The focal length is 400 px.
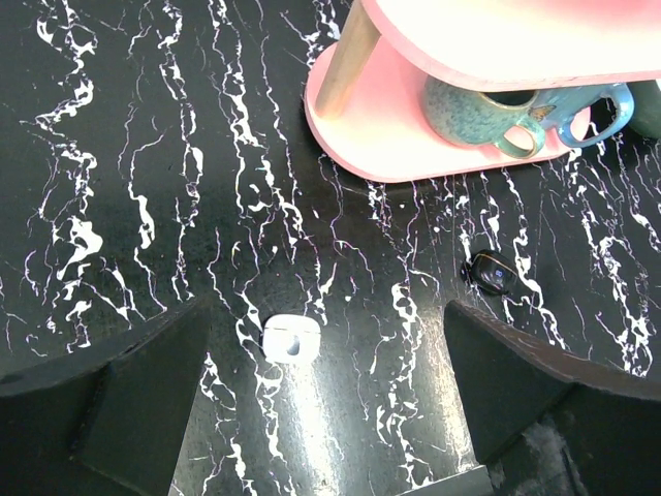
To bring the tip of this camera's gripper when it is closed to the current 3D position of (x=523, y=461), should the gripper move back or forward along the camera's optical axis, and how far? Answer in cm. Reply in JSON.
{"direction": "back", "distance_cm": 6.1}

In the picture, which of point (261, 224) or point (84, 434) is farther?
point (261, 224)

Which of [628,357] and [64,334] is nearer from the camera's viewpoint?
[64,334]

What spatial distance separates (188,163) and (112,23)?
0.576 ft

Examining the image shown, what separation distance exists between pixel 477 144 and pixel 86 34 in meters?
0.427

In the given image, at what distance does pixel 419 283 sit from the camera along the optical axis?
1.463 ft

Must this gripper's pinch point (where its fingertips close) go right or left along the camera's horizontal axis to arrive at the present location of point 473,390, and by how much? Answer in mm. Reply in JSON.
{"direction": "right", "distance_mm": 44}

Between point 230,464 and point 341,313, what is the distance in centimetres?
17.1

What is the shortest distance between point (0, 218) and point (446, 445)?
0.475 meters

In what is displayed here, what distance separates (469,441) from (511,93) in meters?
0.357

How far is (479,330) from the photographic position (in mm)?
114

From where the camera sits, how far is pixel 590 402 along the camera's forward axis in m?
0.066

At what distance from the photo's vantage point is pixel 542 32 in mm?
305

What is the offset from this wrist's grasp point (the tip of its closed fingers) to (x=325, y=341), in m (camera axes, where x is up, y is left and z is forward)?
(-0.070, 0.004, 0.254)

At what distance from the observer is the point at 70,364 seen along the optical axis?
0.081m

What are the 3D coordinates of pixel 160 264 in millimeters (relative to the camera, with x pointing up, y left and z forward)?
(-11, 162, 379)

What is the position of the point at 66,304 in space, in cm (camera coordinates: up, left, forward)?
(-4.6, 23.3, 35.0)

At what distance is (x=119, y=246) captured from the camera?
373 millimetres

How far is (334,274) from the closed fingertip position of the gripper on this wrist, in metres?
0.273

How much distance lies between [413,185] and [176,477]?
1.245 feet

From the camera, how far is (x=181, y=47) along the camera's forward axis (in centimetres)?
43.5

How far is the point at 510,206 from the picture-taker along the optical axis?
1.652 feet

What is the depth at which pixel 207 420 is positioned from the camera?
0.359 meters

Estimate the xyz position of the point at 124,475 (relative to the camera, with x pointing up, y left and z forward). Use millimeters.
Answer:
(-49, 45, 87)

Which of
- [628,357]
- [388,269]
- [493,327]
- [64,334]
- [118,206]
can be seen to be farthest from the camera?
[628,357]

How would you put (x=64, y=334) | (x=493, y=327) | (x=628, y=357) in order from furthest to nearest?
(x=628, y=357), (x=64, y=334), (x=493, y=327)

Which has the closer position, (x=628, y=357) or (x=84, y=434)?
(x=84, y=434)
